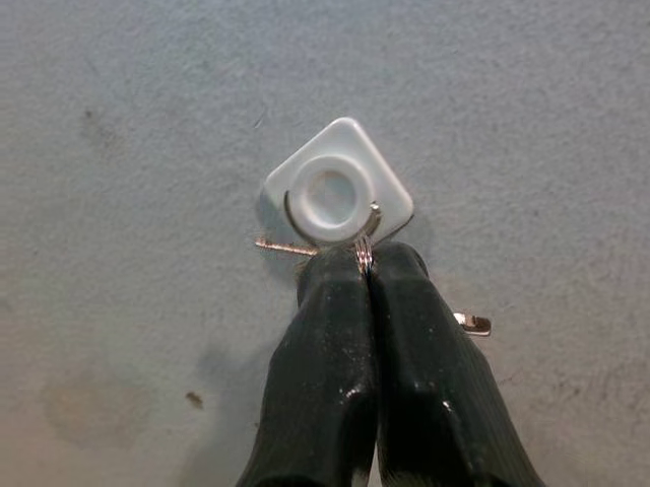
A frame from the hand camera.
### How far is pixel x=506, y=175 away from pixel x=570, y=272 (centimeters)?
approximately 3.5cm

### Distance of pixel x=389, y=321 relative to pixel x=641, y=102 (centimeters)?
approximately 9.8cm

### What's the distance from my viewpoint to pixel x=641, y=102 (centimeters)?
approximately 10.8cm

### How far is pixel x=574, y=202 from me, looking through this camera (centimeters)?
approximately 11.8cm

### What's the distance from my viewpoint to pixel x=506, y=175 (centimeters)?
approximately 12.3cm

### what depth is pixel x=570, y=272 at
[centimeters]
approximately 12.2cm

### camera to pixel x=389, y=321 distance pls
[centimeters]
approximately 6.7cm

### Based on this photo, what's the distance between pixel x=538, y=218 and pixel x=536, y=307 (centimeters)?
approximately 2.8cm

